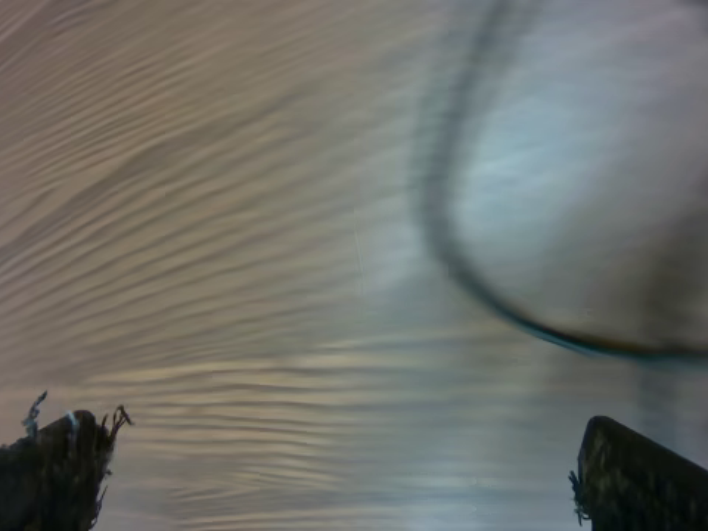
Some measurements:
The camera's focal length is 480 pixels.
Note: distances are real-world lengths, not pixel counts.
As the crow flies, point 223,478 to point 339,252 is 14.9 centimetres.
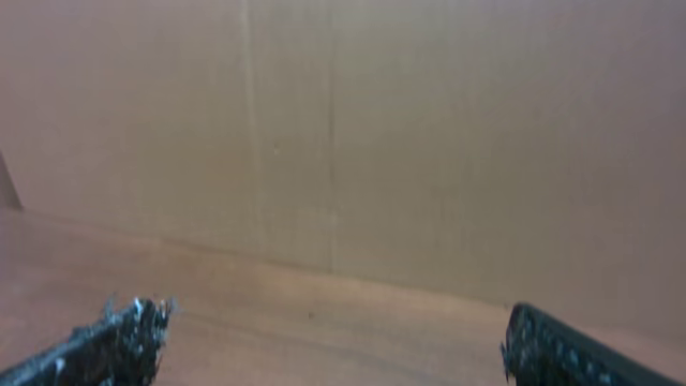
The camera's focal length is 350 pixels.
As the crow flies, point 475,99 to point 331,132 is 20.9 centimetres.
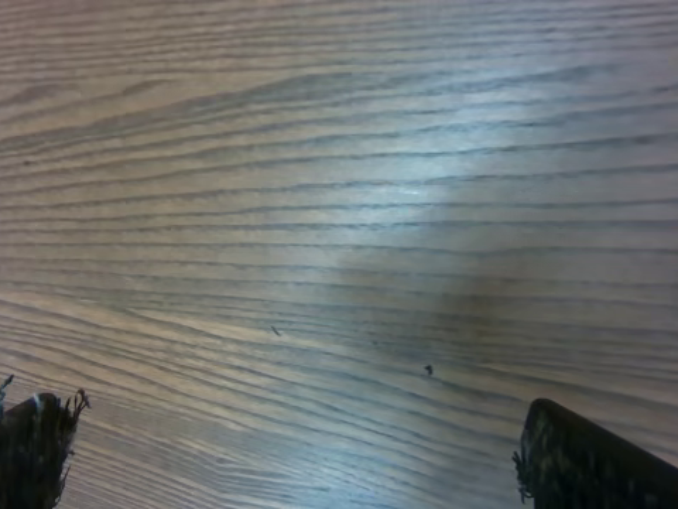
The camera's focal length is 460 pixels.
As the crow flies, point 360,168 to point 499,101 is 6.0 centimetres.
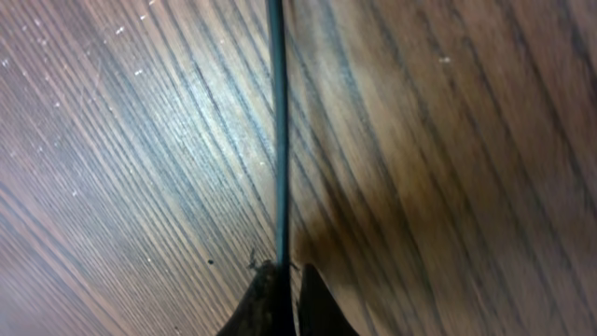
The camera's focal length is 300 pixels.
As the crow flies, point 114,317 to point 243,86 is 15.1 centimetres.
